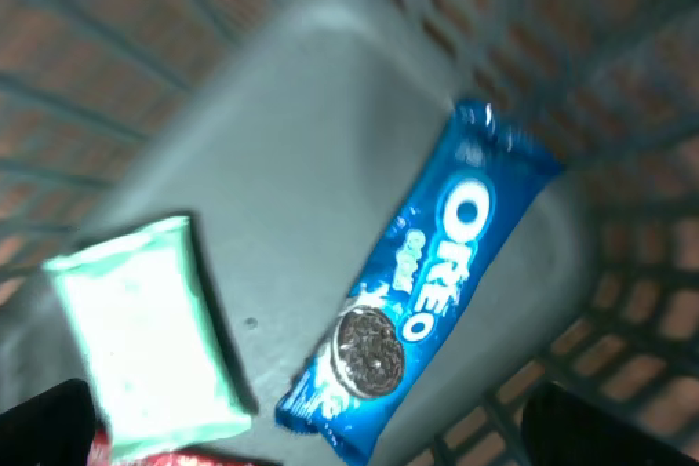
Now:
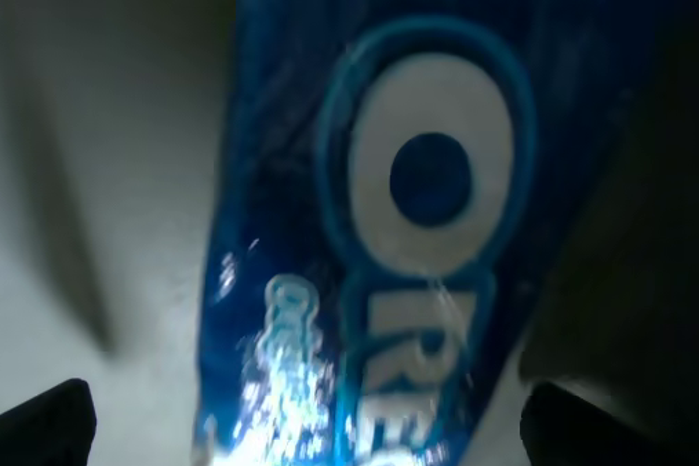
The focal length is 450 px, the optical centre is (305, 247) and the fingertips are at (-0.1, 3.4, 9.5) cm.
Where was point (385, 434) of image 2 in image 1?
[427, 304]
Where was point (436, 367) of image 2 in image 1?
[452, 277]
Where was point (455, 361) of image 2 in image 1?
[459, 276]
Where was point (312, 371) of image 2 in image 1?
[412, 267]
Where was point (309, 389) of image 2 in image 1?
[409, 274]
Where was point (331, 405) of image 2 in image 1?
[413, 282]
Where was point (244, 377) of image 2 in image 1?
[388, 265]
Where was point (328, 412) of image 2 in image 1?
[412, 286]
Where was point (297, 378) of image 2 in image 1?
[406, 269]
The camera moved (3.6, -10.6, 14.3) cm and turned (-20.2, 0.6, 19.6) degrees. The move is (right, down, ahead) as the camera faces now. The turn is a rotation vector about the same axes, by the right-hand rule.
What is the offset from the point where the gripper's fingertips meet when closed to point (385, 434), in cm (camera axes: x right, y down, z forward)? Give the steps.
In image 1: (427, 304)
Lens distortion: small
Without the rotation = (427, 304) rotated by (20.2, -0.6, -19.6) degrees = (411, 101)
Disparity in y = 101 - 434 = -333 px
Pixels from centre = 101 - 247 = -146 px
Depth = (focal length * move down - pixels from centre * move ahead) / disparity = (450 * (-10.6) - (-146) * 14.3) / (-333) = (-4770 - (-2087.8)) / (-333) = -2682.2 / (-333) = 8.1 cm
Right of the camera = (x - centre x) * depth / focal length = (385 - 305) * 8.1 / 450 = 1.4 cm
Down from the camera = (y - centre y) * depth / focal length = (434 - 247) * 8.1 / 450 = 3.4 cm
Offset = (right, down, depth) - fingertips = (1.4, 3.4, 8.1) - (-0.1, 3.4, 9.5) = (1.5, 0.0, -1.4) cm
Between the fingers? yes
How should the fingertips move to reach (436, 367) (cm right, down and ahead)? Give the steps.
In image 1: (452, 277)
Lens distortion: small
Without the rotation = (452, 277) rotated by (20.2, -0.6, -19.6) degrees = (429, 63)
Disparity in y = 63 - 367 = -304 px
Pixels from centre = 63 - 247 = -184 px
Depth = (focal length * move down - pixels from centre * move ahead) / disparity = (450 * (-10.6) - (-184) * 14.3) / (-304) = (-4770 - (-2631.2)) / (-304) = -2138.8 / (-304) = 7.0 cm
Right of the camera = (x - centre x) * depth / focal length = (436 - 305) * 7.0 / 450 = 2.0 cm
Down from the camera = (y - centre y) * depth / focal length = (367 - 247) * 7.0 / 450 = 1.9 cm
Offset = (right, down, depth) - fingertips = (2.0, 1.9, 7.0) - (-0.1, 3.4, 9.5) = (2.1, -1.5, -2.5) cm
Between the fingers? no
